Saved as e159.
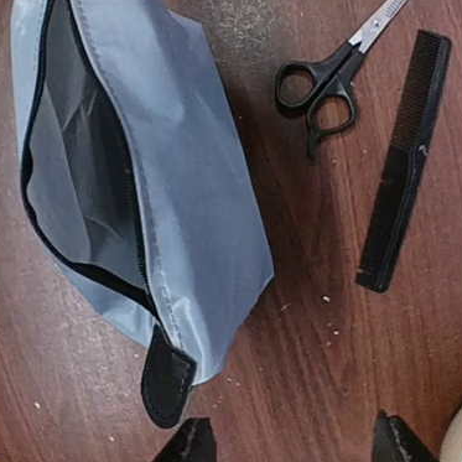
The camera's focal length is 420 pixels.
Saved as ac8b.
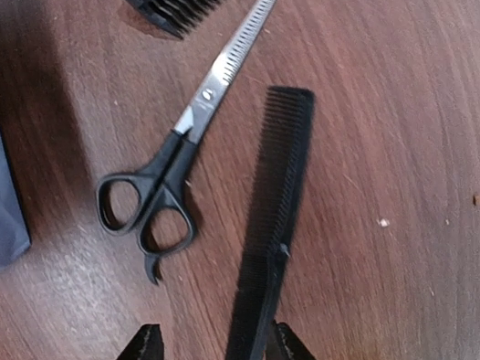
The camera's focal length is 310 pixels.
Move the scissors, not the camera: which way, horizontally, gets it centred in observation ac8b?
Right.
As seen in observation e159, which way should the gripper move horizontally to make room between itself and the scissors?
Left.
